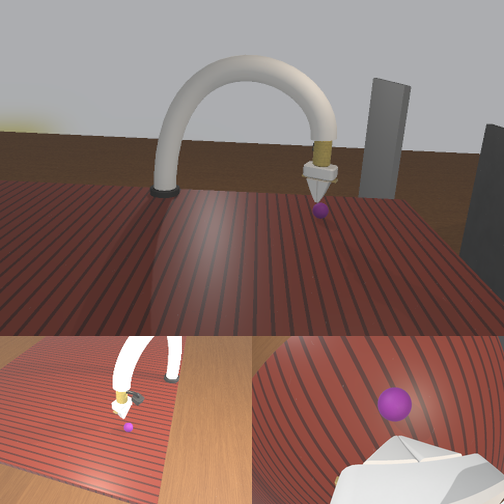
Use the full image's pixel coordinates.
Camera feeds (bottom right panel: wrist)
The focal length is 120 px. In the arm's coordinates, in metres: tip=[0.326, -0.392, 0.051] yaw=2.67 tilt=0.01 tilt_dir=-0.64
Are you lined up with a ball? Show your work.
Ball: pixel (394, 404)
Spot straight below the gripper: (390, 424)
Gap right in the picture ~ -0.003 m
Gap up in the picture ~ 0.038 m
Picture right, in the arm's axes = (cos(yaw), sin(yaw)) = (cos(2.67), sin(2.67)) = (-0.891, 0.454)
Picture up, in the arm's axes = (-sin(yaw), cos(yaw)) = (-0.454, -0.891)
Move = gap right * picture right + gap up * picture up = -0.003 * (-0.891, 0.454) + 0.038 * (-0.454, -0.891) = (-0.015, -0.035) m
New position = tip + move = (0.326, -0.392) + (-0.015, -0.035) = (0.311, -0.427) m
Distance to move = sqrt((-0.015)**2 + (-0.035)**2) = 0.038 m
Lined up (within 0.02 m)? 0.038 >= 0.02, so no
